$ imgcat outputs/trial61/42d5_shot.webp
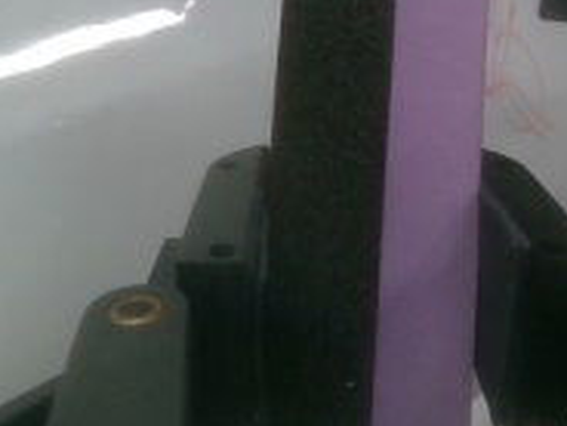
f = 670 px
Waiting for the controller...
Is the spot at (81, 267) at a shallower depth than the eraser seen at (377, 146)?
No

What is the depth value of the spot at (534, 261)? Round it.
3 inches

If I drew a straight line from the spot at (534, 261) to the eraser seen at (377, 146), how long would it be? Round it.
1 inch

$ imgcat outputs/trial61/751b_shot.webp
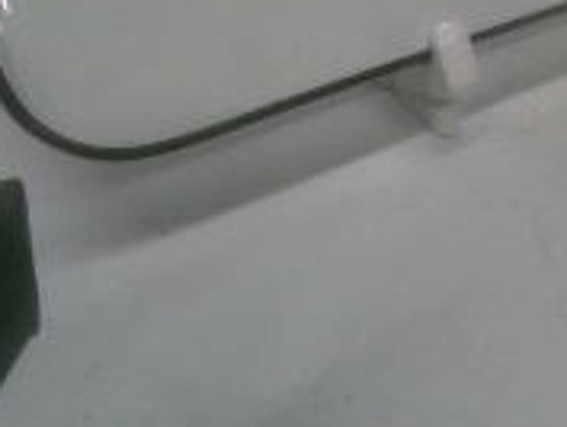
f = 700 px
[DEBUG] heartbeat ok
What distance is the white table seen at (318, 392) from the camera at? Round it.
6 inches

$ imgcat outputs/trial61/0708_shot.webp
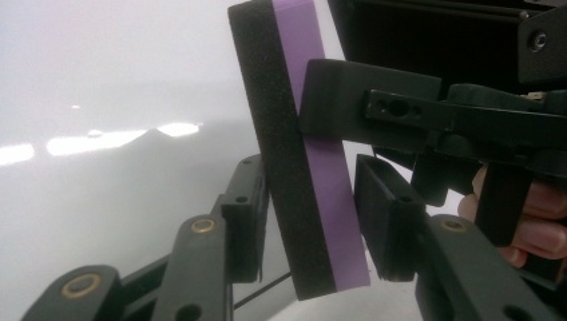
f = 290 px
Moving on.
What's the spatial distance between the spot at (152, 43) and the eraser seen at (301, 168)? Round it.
5 inches

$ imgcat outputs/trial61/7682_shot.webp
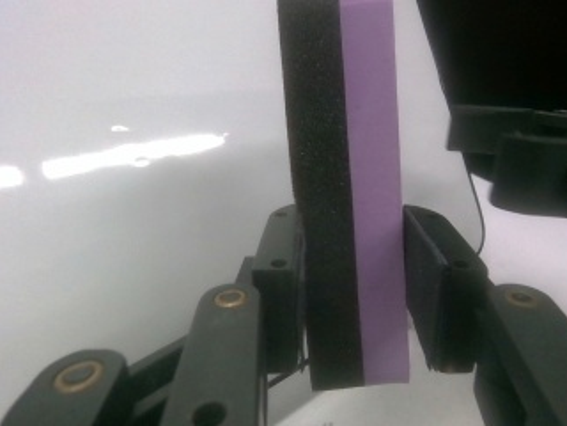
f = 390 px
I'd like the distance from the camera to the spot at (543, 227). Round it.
16 inches

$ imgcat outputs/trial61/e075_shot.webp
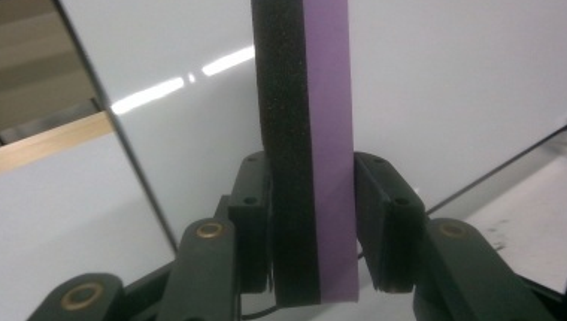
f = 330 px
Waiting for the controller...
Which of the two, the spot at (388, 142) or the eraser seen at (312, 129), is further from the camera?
The spot at (388, 142)

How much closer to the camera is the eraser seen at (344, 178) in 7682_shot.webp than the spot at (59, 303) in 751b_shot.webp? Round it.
3 inches

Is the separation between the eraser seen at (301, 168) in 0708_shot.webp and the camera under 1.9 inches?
No

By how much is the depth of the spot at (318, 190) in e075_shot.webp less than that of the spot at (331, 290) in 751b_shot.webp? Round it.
4 inches

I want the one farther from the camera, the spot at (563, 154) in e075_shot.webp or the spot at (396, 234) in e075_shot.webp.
The spot at (563, 154) in e075_shot.webp

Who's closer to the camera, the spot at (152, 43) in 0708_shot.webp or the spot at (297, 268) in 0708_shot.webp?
The spot at (297, 268) in 0708_shot.webp

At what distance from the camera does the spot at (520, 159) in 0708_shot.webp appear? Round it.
3 inches

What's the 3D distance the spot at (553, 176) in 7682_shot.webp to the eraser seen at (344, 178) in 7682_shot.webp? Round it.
3 inches

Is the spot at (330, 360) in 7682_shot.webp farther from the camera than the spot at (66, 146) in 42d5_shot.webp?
No

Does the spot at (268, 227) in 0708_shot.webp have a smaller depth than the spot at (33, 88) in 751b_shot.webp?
No

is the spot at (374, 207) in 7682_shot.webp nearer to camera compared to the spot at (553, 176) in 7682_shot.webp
Yes

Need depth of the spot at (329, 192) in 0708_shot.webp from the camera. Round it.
4 inches

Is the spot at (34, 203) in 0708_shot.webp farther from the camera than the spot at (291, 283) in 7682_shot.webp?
Yes

